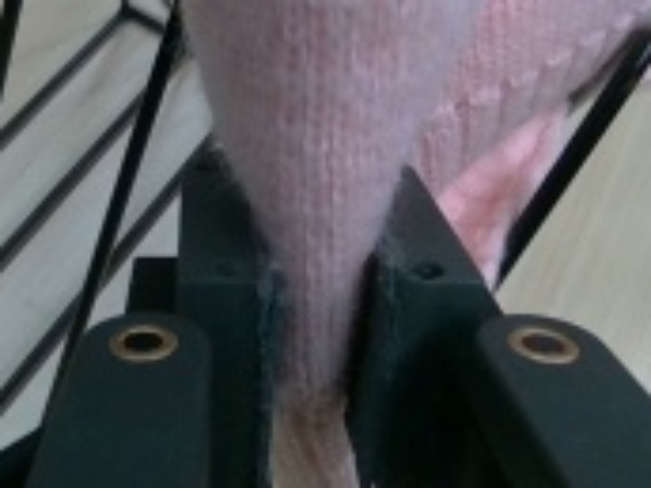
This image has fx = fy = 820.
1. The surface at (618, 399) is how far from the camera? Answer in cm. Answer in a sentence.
Along the camera's viewing axis, the surface at (618, 399) is 6.9 cm out.
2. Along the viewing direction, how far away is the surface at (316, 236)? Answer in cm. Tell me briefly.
The surface at (316, 236) is at a depth of 8.3 cm.
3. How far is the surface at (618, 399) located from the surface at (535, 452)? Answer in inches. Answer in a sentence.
Going straight from the surface at (618, 399) to the surface at (535, 452) covers 0.4 in.
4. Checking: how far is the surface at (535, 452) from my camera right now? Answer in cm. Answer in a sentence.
From the viewpoint of this photo, the surface at (535, 452) is 6.3 cm away.
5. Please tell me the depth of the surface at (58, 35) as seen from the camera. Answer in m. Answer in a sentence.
The range from the camera to the surface at (58, 35) is 0.317 m.
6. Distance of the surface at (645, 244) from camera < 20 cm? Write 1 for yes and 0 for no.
0
